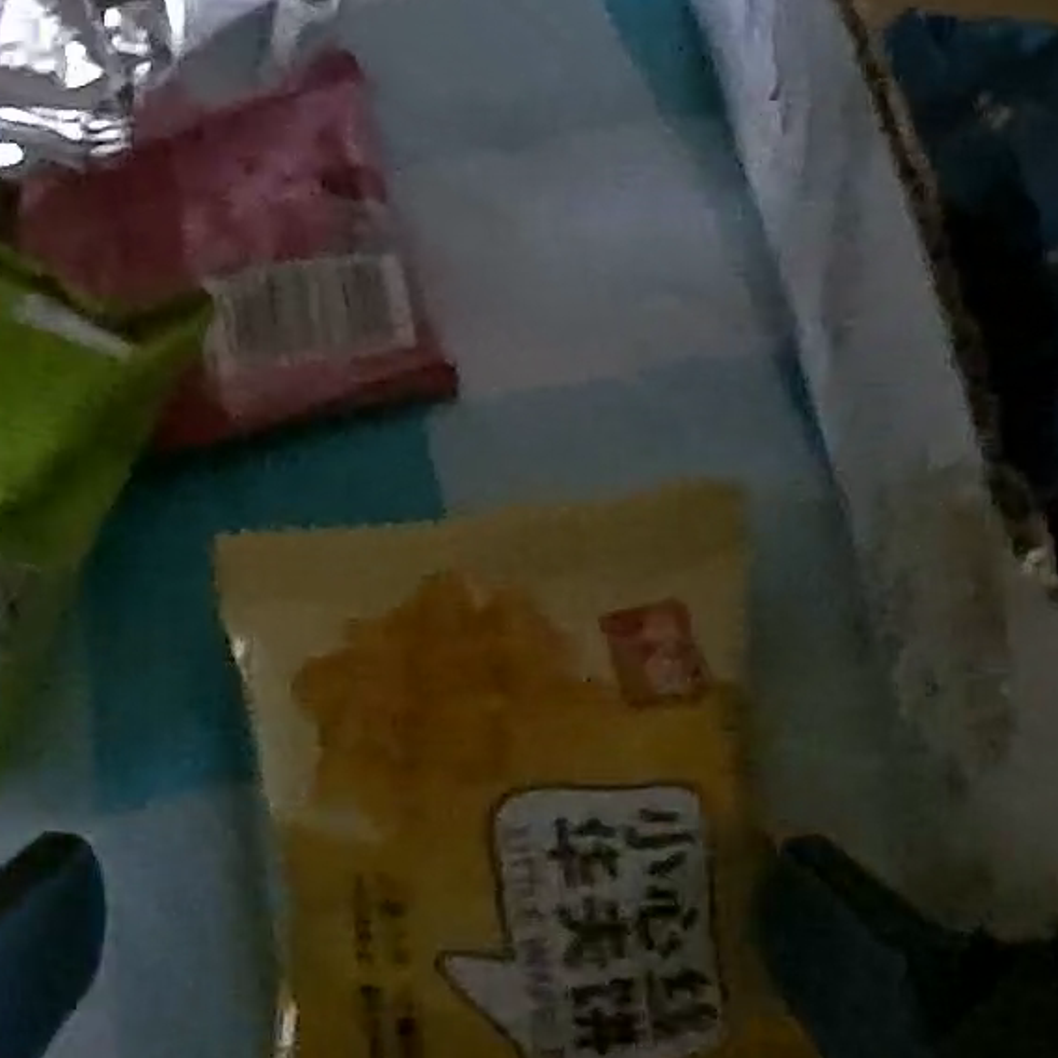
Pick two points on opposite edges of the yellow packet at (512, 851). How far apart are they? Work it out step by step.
Real size ≈ 5.6 cm
Endpoints: (283, 878), (755, 823)
Size in the image = sqrt((755 - 283)^2 + (878 - 823)^2) = 475 px
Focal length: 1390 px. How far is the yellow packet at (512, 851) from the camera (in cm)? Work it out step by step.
Depth = focal length * real size / size in the image = 1390 * 5.6 / 475 = 16.4 cm
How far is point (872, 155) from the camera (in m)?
0.145
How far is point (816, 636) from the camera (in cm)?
18.5
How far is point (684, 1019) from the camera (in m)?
0.145
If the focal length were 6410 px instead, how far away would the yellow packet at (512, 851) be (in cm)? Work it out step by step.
Depth = focal length * real size / size in the image = 6410 * 5.6 / 475 = 75.6 cm
